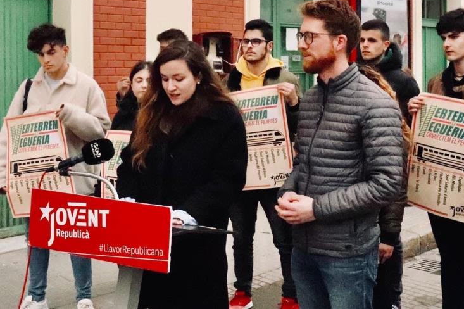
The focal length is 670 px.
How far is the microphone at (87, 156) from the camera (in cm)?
262.1
